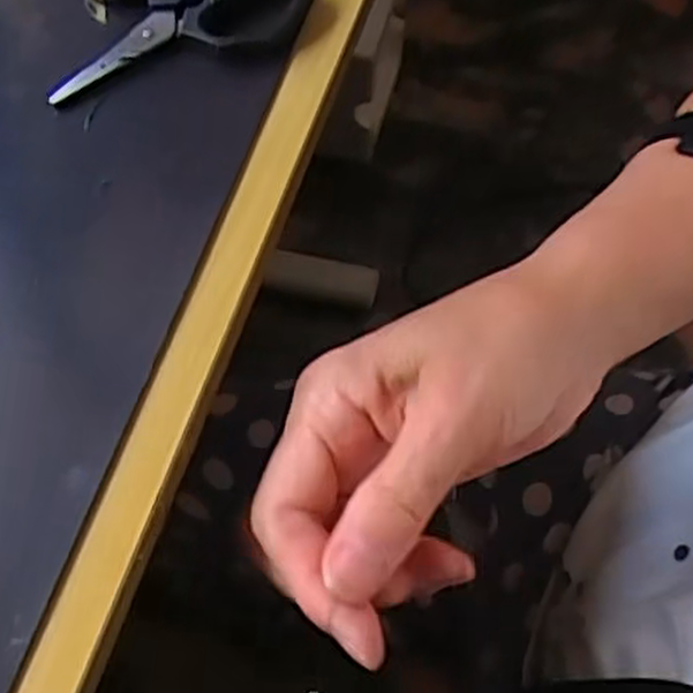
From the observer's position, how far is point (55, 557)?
23.7 centimetres

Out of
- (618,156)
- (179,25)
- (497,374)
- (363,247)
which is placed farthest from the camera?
(618,156)

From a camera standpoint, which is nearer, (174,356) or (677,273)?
(174,356)

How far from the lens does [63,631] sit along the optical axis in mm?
229

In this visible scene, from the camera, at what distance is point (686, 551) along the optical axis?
0.40 meters

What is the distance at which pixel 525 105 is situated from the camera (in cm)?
139.4

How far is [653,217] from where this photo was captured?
311 mm

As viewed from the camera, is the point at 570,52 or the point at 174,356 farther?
the point at 570,52

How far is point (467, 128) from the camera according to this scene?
1368 millimetres

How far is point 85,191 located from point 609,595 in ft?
0.97

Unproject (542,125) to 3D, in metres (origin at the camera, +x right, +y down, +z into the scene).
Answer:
(0.308, -0.350, 1.382)

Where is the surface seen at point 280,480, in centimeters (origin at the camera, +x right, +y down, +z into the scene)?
(-1.9, 3.9, 26.1)

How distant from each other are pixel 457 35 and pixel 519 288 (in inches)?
49.57

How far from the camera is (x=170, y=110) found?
0.30m

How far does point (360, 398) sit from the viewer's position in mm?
268

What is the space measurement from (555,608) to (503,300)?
24.2 cm

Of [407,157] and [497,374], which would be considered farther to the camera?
[407,157]

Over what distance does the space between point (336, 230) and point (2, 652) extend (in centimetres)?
103.3

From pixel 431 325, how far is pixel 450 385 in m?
0.02

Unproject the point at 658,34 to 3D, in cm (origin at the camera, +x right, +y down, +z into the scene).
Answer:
(52.0, -52.3, 146.1)

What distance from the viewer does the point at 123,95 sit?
0.30 metres

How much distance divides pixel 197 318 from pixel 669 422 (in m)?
0.30

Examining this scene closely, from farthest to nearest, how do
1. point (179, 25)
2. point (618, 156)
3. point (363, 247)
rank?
1. point (618, 156)
2. point (363, 247)
3. point (179, 25)
